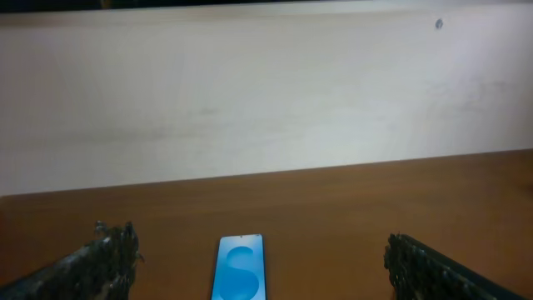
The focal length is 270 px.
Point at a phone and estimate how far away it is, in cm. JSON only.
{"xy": [239, 272], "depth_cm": 40.6}
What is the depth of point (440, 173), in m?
0.659
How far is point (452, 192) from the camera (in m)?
0.581
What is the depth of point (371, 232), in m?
0.478
